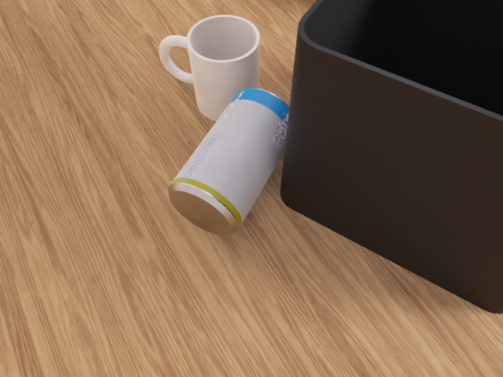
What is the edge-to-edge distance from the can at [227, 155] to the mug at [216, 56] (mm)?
6 millimetres.
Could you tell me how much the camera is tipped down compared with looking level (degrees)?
58 deg.
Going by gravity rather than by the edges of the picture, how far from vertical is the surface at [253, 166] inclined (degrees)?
43 deg.
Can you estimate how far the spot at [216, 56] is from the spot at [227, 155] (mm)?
157 millimetres.
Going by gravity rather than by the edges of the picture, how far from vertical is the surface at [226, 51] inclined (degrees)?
0 deg.
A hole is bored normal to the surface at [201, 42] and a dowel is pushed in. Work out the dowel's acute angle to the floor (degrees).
0 deg.
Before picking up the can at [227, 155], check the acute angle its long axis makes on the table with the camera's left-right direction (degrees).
63 deg.
